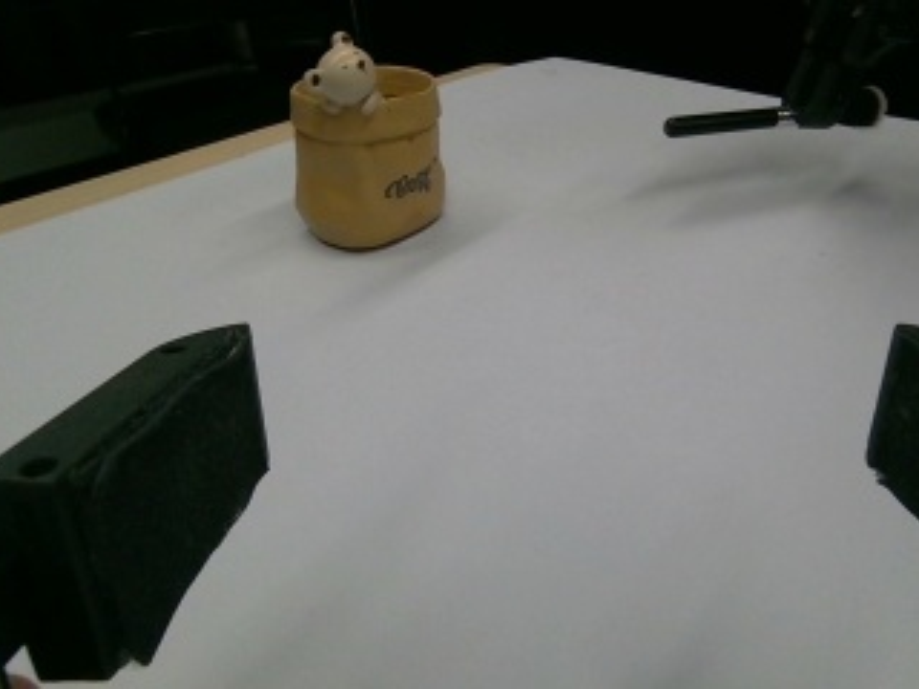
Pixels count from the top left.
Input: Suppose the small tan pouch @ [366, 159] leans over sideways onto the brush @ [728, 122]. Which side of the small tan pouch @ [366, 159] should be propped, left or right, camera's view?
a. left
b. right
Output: b.
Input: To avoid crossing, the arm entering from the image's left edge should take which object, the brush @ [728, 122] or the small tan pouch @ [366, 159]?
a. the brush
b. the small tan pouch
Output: b.
